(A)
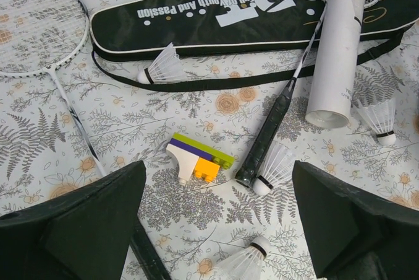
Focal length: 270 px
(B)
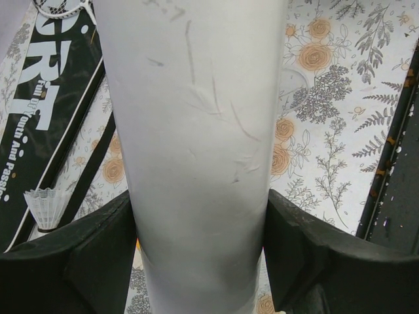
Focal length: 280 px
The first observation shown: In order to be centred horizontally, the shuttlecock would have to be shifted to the left.
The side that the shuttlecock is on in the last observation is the left.
